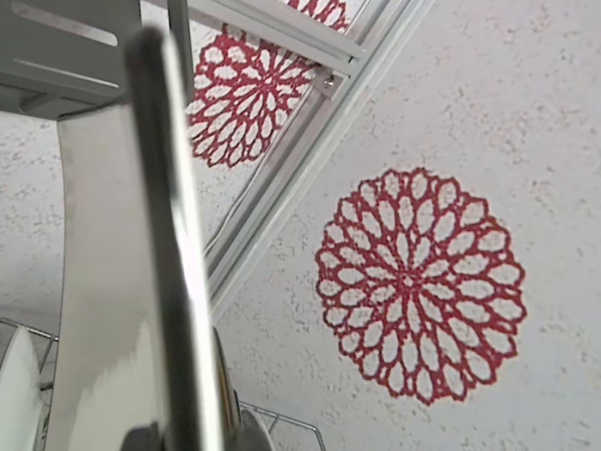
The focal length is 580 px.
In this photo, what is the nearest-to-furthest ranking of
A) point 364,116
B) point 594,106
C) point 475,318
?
1. point 594,106
2. point 475,318
3. point 364,116

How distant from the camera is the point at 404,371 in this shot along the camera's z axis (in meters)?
0.616

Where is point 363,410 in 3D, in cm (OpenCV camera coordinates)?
(5.6, 17.0, 64.0)

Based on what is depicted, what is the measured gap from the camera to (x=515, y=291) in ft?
1.836

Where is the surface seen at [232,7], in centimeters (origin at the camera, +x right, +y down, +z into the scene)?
(-5.4, -16.2, 43.6)

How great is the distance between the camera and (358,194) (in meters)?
0.640

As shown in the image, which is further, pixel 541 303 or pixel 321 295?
pixel 321 295

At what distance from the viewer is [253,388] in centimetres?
71.6

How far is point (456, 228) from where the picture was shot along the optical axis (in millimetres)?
585

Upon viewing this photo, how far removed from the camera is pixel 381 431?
630mm

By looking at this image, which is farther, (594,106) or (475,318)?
(475,318)

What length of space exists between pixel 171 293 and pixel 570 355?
0.532 m

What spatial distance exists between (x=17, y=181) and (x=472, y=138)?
41.5 cm

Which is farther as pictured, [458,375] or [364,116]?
[364,116]

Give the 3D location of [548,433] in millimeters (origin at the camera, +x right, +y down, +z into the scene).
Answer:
(197, 154, 549)

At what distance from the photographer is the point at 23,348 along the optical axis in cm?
36.6

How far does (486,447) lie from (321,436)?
0.472ft

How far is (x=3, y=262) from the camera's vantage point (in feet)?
1.636

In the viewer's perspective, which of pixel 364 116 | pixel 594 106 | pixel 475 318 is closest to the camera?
pixel 594 106

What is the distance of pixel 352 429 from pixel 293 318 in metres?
0.119

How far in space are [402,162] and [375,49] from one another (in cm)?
11.3

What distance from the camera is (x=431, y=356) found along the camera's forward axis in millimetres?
603

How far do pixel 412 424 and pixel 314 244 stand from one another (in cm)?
18.8
